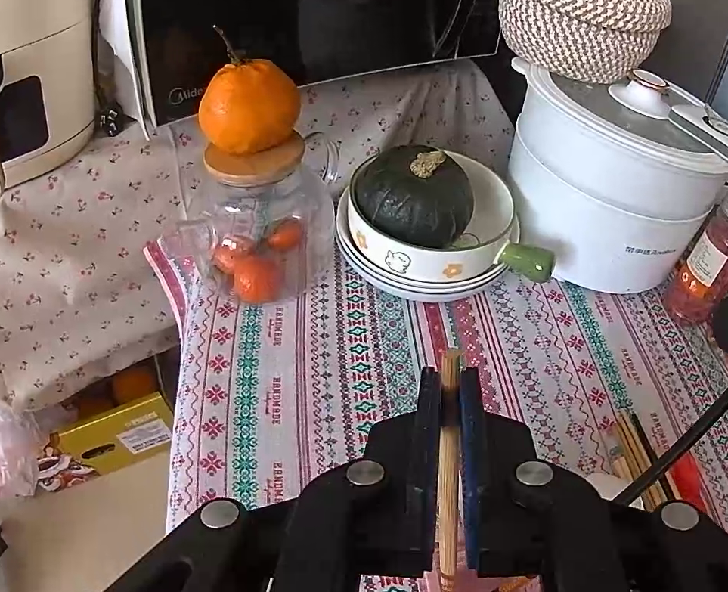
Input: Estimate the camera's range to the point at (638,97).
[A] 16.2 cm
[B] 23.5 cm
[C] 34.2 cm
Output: [C]
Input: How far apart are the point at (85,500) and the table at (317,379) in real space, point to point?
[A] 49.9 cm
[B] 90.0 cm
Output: [A]
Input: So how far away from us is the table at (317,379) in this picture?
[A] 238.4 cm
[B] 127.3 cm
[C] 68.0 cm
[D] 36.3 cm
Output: [D]
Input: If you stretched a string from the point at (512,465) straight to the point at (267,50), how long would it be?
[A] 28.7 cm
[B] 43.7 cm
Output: [B]
